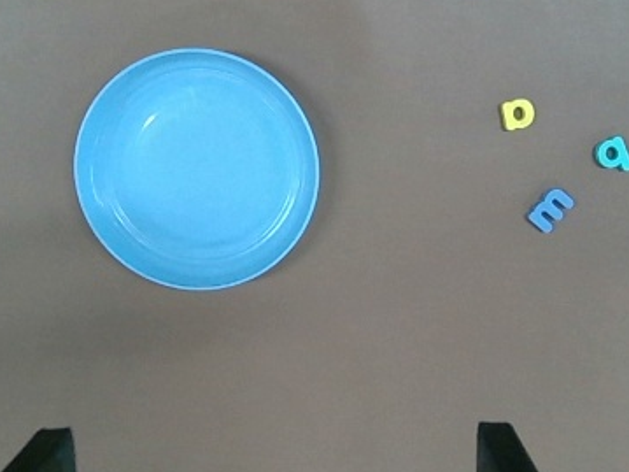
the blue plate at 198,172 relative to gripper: left by 9.4 centimeters; up by 3.4 centimeters; forward by 40.8 centimeters
